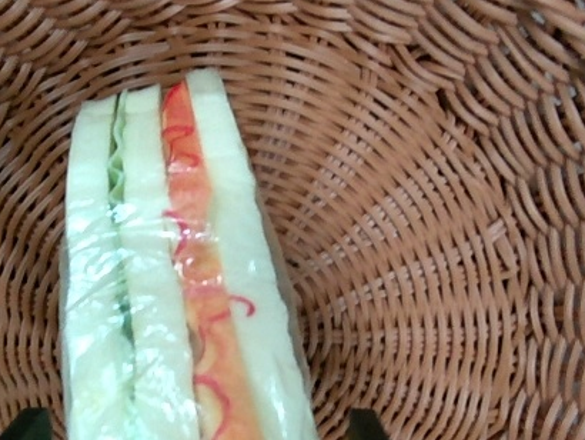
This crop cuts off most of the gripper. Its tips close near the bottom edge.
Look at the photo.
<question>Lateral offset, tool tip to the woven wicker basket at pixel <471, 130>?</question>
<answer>9.1 cm right</answer>
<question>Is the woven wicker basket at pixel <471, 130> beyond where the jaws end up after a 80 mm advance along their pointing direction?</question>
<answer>Nope</answer>
